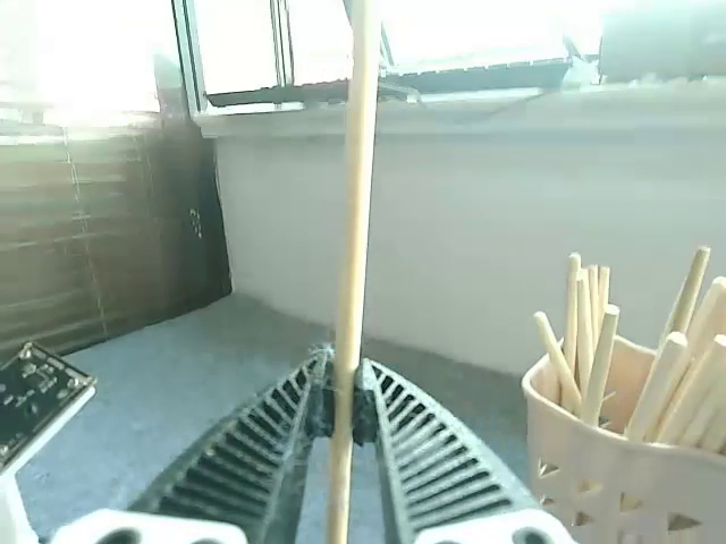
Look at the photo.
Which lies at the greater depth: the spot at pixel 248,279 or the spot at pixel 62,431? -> The spot at pixel 248,279
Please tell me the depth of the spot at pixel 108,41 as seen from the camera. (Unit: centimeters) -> 63.6 centimetres
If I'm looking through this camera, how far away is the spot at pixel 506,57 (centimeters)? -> 77.3 centimetres
